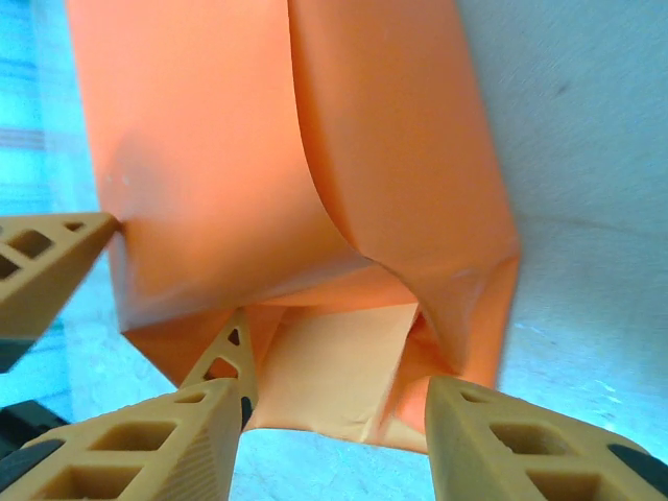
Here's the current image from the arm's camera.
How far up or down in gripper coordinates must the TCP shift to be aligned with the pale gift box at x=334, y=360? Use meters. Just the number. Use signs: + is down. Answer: 0.052
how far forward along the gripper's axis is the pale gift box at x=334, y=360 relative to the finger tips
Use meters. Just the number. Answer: 0.070
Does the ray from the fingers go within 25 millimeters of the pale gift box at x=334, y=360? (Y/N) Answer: N
